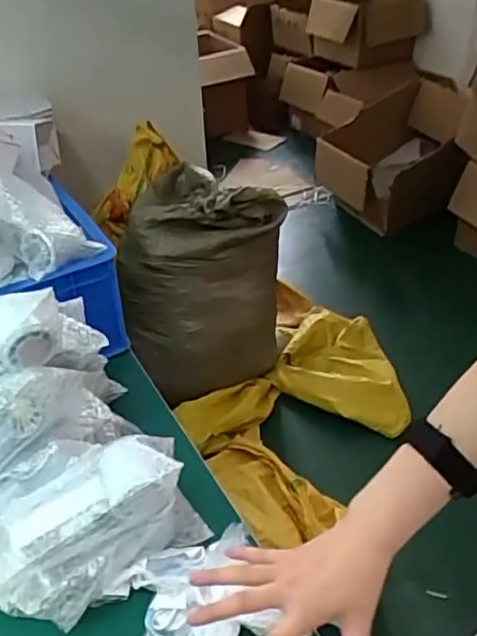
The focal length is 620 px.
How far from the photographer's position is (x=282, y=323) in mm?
2103

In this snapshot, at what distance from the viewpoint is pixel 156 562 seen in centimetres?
58.7

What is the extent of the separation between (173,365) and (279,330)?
1.474 feet

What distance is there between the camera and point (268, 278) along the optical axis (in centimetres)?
173.7

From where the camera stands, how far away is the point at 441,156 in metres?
2.253

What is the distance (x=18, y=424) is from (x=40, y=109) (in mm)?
1405

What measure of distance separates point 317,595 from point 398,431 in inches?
50.45

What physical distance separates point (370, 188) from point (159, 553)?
6.716 ft

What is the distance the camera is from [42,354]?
0.622m

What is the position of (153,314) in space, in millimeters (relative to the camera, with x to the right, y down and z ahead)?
(-227, -8, 1656)

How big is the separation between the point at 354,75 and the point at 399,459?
255.8cm

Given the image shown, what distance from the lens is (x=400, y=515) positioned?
0.464 metres

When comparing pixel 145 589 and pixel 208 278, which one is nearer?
pixel 145 589

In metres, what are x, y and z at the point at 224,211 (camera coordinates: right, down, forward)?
(-0.038, -0.272, 1.622)

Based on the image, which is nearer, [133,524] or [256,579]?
[256,579]

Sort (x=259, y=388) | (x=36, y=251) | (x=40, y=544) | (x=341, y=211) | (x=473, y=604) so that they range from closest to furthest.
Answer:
(x=40, y=544) < (x=36, y=251) < (x=473, y=604) < (x=259, y=388) < (x=341, y=211)

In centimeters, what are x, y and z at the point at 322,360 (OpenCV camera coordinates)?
(24.9, 12.9, 187.1)

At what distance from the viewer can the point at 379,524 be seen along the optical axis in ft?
1.533

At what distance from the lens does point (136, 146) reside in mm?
1780

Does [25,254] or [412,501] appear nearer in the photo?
[412,501]

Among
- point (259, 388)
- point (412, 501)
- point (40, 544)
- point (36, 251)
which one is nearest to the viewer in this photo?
point (412, 501)

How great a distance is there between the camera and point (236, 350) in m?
1.807

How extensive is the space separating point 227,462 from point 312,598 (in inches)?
37.77
